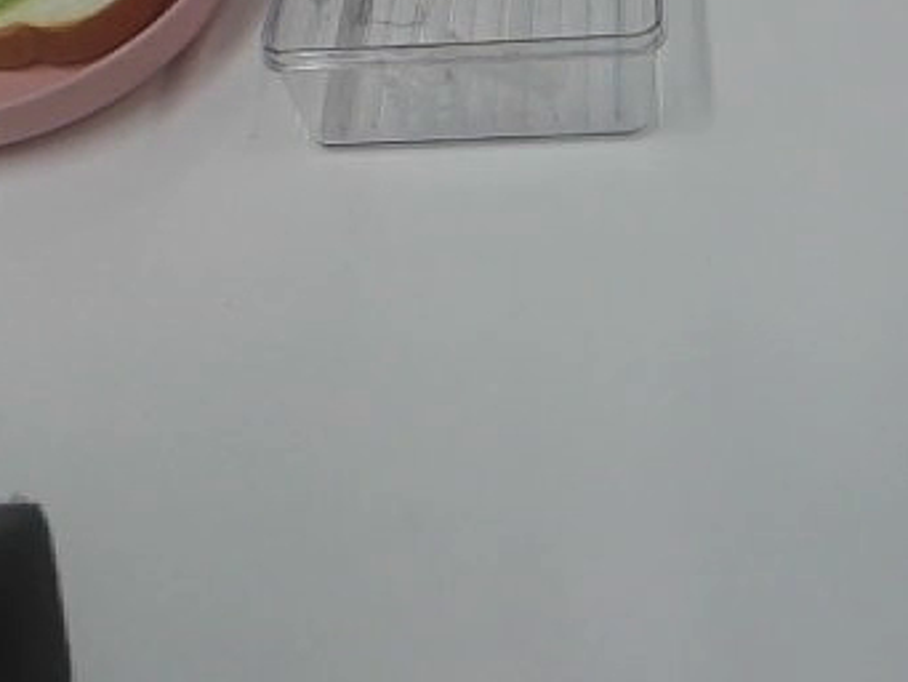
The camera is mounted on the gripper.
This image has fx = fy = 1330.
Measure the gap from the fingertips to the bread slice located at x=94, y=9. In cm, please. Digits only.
41.7
